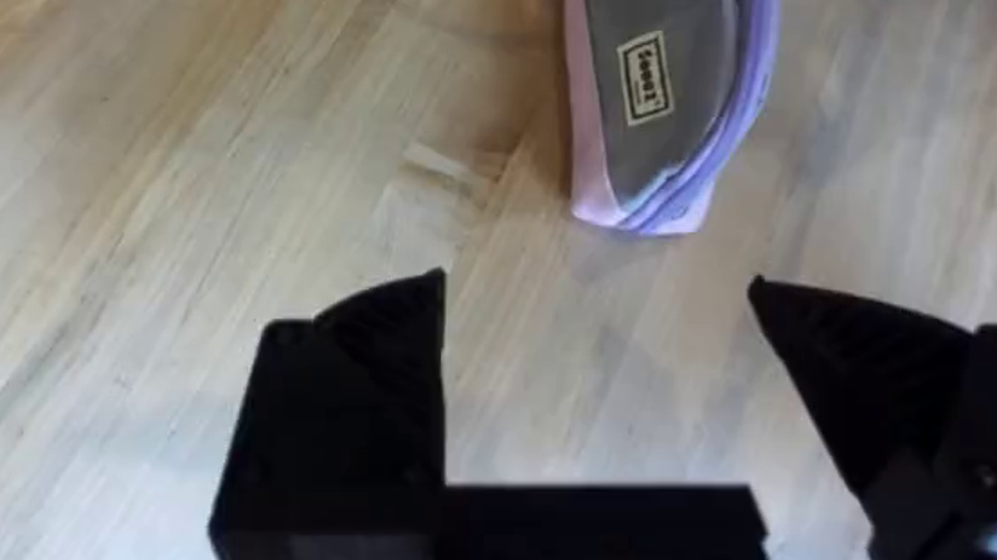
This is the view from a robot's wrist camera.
- true width of the small sewn label: 2 centimeters.
- depth to the small sewn label: 29 centimeters.
